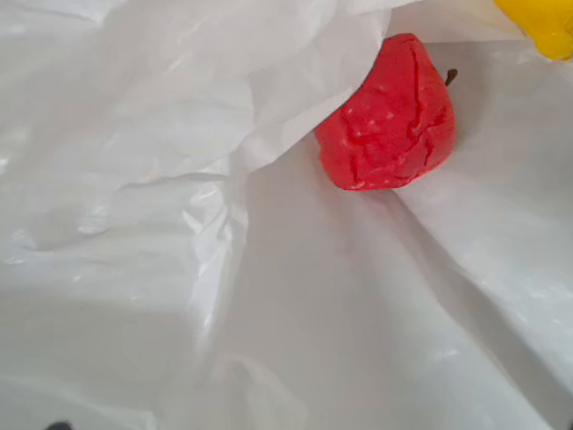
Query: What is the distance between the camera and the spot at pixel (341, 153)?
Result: 273 mm
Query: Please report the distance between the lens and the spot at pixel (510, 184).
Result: 288 mm
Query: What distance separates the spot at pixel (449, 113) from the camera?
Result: 271 mm
